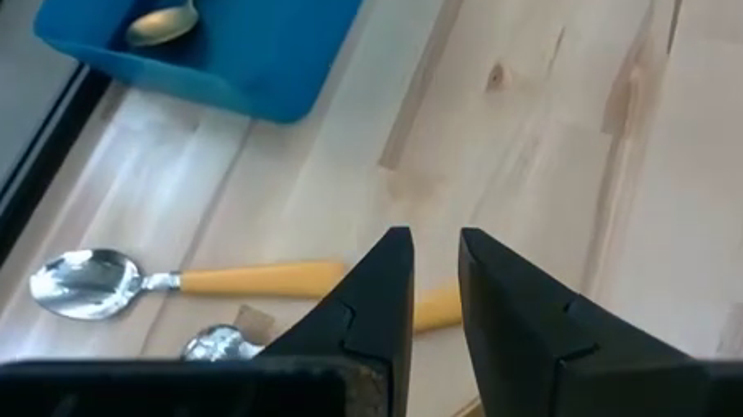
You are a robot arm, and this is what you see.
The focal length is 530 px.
1. To centre the gold spoon at (x=166, y=22) in the photo, should the gold spoon at (x=166, y=22) be slid left or right, as seen from the camera?
Right
2. Which side of the gold spoon at (x=166, y=22) would you tap to send it away from the middle of the picture, right or left?
Right
